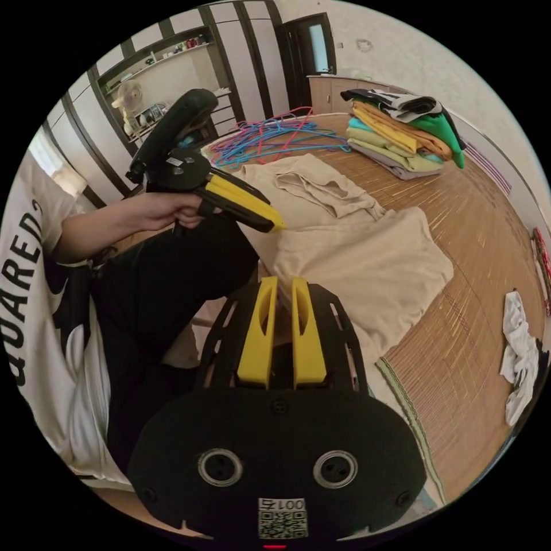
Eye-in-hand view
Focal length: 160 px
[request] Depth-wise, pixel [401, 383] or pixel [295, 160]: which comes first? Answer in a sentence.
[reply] The nearer to the camera, of pixel [401, 383] and pixel [295, 160], is pixel [401, 383].
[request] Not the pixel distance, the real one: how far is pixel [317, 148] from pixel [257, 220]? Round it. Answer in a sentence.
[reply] As the crow flies, pixel [317, 148] to pixel [257, 220] is 58 cm.
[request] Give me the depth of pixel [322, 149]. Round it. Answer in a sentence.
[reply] The distance between the camera and pixel [322, 149] comes out to 47 cm.
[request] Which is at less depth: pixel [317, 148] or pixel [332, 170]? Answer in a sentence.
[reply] Between pixel [317, 148] and pixel [332, 170], the one closer to the camera is pixel [332, 170].
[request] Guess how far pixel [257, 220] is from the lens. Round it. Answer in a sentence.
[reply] From the lens, pixel [257, 220] is about 16 cm away.
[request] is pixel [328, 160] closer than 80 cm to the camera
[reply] Yes.
